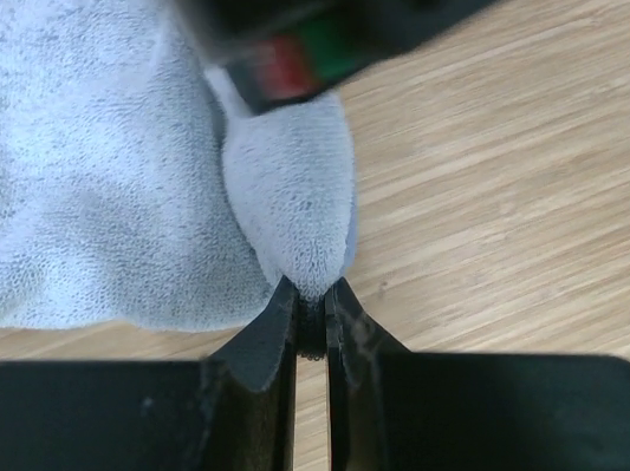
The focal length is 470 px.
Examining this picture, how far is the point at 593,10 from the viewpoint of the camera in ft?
0.571

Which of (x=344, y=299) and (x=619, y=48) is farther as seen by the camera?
(x=619, y=48)

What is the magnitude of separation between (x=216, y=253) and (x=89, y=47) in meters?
0.081

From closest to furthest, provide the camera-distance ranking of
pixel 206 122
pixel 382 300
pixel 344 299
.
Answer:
pixel 344 299 < pixel 206 122 < pixel 382 300

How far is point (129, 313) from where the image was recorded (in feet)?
0.554

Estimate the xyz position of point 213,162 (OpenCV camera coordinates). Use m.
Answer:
(-0.035, -0.025, 0.162)

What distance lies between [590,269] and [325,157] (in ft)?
0.412

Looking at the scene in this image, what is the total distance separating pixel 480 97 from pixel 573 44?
4.3 cm

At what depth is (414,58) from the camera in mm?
171

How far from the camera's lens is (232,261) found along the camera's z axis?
0.554 feet

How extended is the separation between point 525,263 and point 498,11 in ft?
0.321

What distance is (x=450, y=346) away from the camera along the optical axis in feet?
0.599

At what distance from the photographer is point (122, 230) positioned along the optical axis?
0.166 m

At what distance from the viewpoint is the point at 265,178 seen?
0.445 feet

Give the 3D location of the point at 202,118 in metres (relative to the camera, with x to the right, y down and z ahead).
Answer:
(-0.038, -0.040, 0.159)

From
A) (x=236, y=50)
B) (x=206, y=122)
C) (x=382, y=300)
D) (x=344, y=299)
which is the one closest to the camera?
(x=236, y=50)

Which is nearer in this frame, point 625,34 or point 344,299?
point 344,299

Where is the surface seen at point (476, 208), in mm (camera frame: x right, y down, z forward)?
(63, -11, 178)

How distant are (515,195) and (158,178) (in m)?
0.134

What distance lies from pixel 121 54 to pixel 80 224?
0.198 feet

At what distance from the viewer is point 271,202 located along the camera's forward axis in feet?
0.444

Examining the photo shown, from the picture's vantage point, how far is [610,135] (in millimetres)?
179

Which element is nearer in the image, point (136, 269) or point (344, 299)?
point (344, 299)
